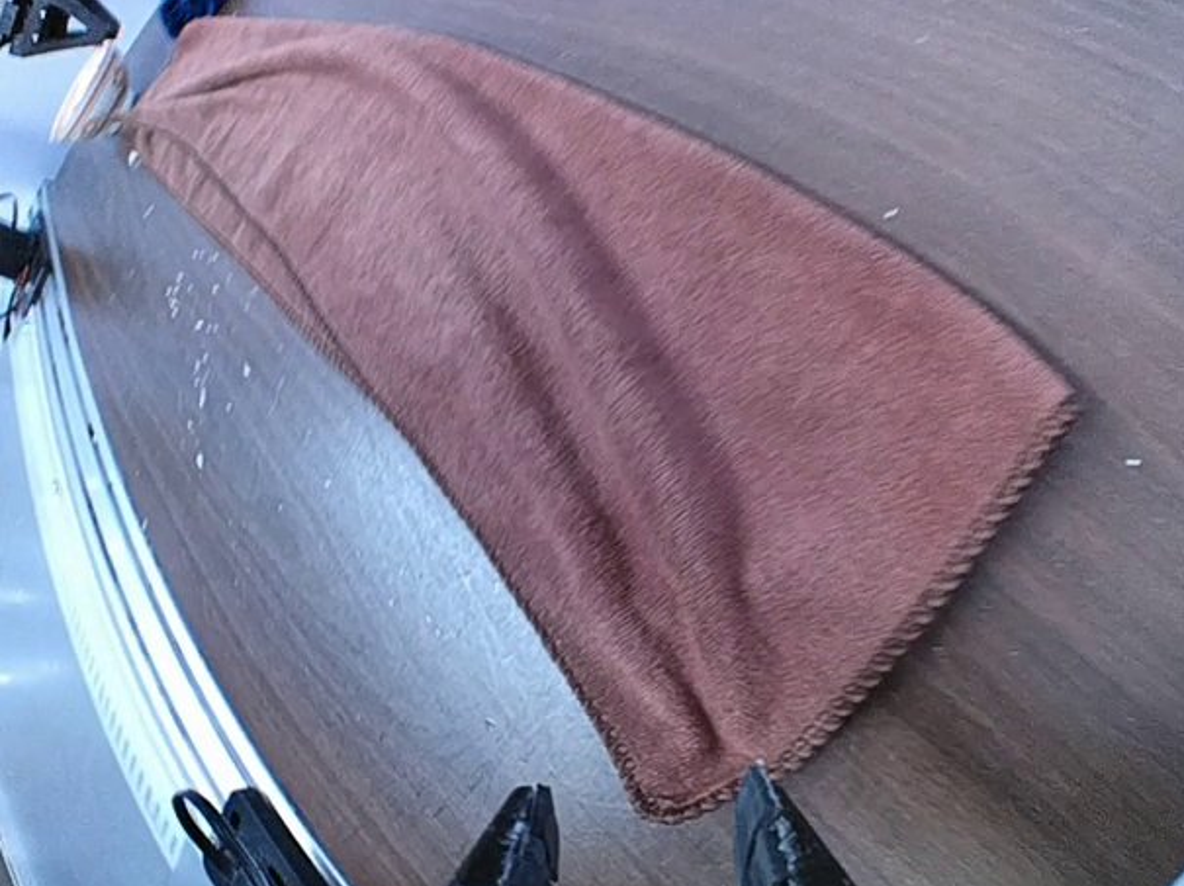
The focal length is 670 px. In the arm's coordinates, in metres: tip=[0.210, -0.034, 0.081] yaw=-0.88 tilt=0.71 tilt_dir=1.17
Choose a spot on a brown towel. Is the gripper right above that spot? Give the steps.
Brown towel: pixel (732, 441)
Where the gripper would land: (751, 728)
Error right in the image ~ -0.002 m
Error up in the image ~ 0.076 m
Image right, in the arm's axes = (cos(yaw), sin(yaw)) = (cos(-0.88), sin(-0.88)) = (0.637, -0.771)
Image up, in the arm's axes = (-sin(yaw), cos(yaw)) = (0.771, 0.637)
Move = error right * image right + error up * image up = -0.002 * (0.637, -0.771) + 0.076 * (0.771, 0.637) = (0.057, 0.050) m
New position = tip + move = (0.210, -0.034) + (0.057, 0.050) = (0.267, 0.016) m
Length of the move = sqrt(0.057**2 + 0.050**2) = 0.076 m
Lined up (within 0.02 m)? 0.076 >= 0.02, so no
